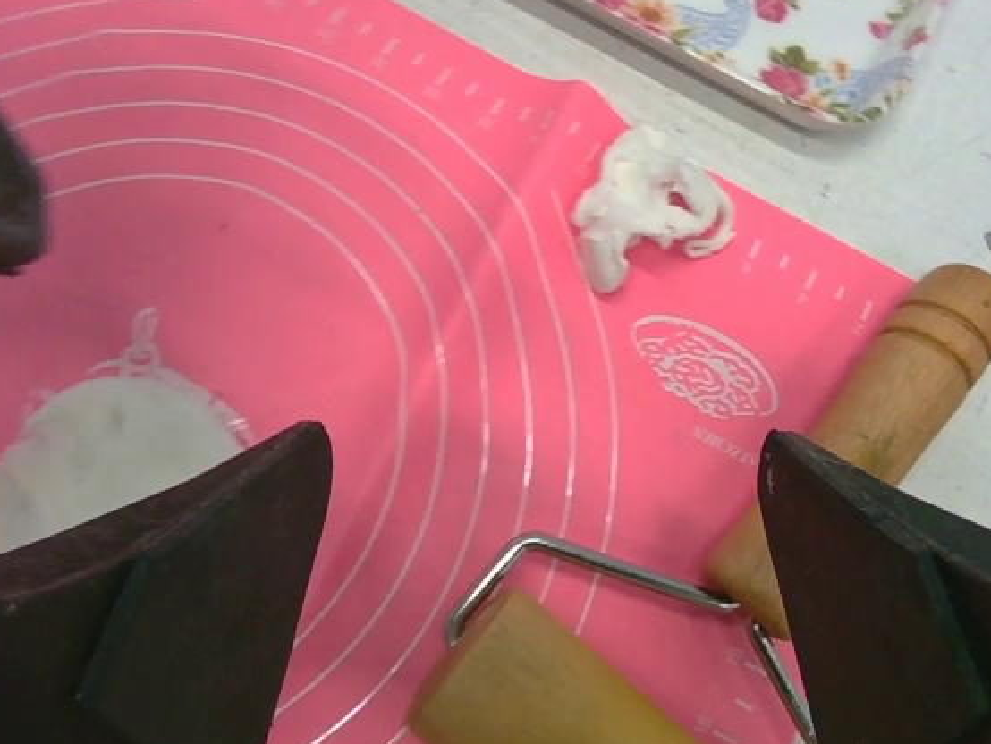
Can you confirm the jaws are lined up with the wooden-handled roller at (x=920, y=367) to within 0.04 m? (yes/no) No
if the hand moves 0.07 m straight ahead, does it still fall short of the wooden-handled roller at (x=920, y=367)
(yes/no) No
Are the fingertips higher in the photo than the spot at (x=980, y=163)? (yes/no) No.
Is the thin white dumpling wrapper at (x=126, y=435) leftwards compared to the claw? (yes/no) Yes
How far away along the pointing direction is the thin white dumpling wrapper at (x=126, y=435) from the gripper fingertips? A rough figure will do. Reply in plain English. Depth-wise, along the approach, the thin white dumpling wrapper at (x=126, y=435) lies in front of the fingers by 0.03 m.
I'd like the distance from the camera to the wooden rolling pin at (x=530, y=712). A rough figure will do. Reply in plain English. From the lens, the wooden rolling pin at (x=530, y=712) is about 0.16 m away.
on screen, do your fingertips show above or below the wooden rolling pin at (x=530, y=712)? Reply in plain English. The fingertips appear above the wooden rolling pin at (x=530, y=712) in the shot.
